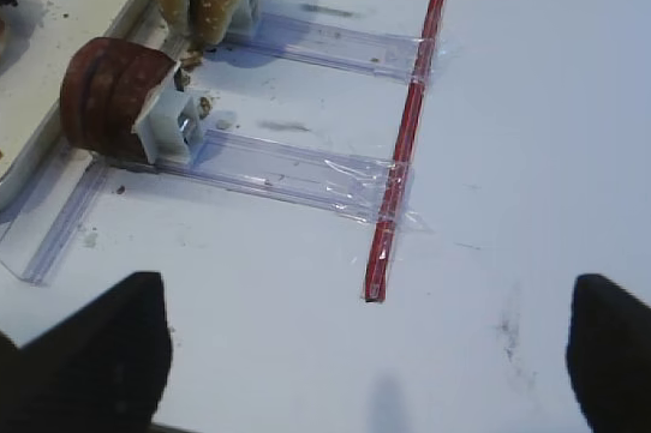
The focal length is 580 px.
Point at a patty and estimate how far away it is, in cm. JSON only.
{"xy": [109, 96], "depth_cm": 29.5}
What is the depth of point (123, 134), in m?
0.301
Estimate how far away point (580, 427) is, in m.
0.269
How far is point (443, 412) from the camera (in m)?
0.270
